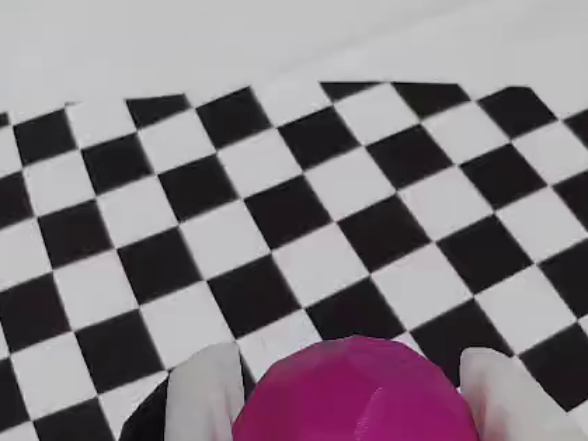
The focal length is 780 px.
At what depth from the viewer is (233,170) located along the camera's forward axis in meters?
0.229

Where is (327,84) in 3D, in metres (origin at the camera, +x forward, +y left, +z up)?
(0.246, -0.010, 0.044)

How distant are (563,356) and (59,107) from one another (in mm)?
177

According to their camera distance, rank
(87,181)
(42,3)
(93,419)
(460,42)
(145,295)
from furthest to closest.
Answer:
(42,3) → (460,42) → (87,181) → (145,295) → (93,419)

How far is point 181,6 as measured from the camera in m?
0.272

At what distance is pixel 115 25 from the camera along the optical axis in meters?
0.269

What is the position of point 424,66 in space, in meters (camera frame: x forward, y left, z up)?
(0.247, -0.042, 0.051)

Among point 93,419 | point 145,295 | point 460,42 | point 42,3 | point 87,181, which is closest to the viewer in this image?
point 93,419

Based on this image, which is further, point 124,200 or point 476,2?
point 476,2

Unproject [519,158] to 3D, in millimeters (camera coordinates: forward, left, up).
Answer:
(222, -67, 19)

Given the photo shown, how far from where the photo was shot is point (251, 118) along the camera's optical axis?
240mm

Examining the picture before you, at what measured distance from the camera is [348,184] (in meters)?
0.223

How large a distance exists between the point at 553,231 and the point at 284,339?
81 millimetres

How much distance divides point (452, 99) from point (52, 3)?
0.163m

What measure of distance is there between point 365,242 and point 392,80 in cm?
6.3

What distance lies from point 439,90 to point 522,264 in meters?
0.068

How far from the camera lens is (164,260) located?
21.2 cm

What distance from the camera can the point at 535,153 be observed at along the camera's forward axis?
0.223 metres

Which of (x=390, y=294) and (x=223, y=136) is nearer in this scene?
(x=390, y=294)

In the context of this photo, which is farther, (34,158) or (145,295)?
(34,158)

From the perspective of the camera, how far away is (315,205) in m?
0.220

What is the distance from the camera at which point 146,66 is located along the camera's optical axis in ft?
0.839
